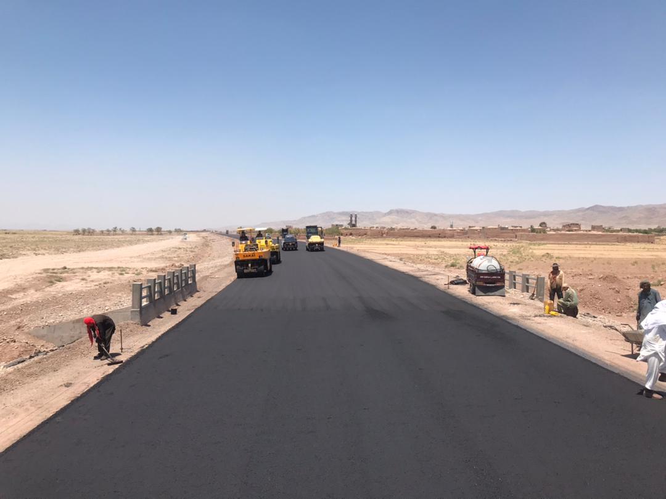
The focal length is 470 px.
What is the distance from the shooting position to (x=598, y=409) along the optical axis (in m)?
7.55

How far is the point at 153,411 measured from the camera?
7.54 m

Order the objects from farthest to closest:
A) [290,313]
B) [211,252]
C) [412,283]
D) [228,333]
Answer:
1. [211,252]
2. [412,283]
3. [290,313]
4. [228,333]

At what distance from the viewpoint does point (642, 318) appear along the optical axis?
12.4 m

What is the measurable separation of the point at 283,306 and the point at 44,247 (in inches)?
2864

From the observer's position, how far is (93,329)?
35.6 ft

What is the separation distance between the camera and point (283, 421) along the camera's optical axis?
23.2ft

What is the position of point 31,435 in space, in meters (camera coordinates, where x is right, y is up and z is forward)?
(-4.41, -2.72, 6.84)

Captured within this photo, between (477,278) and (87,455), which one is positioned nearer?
(87,455)

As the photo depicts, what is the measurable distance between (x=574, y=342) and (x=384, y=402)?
7301mm

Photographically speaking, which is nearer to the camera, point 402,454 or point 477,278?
point 402,454

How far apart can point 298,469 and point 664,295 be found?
89.1 ft

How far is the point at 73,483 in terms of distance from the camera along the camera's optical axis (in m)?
5.42

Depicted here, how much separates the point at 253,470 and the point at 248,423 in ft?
4.69

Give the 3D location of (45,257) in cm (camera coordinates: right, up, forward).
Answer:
(-3284, -95, 5356)

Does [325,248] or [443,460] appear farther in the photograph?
[325,248]

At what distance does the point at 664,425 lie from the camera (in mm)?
6922

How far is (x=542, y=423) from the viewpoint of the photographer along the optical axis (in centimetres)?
698

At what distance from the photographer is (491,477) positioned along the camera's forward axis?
17.8 ft

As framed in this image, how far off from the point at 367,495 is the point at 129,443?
11.3ft

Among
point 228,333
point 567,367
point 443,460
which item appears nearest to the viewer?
point 443,460

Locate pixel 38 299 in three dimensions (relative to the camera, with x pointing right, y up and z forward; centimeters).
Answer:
(-1518, -259, 2414)

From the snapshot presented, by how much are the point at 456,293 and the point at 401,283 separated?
429cm
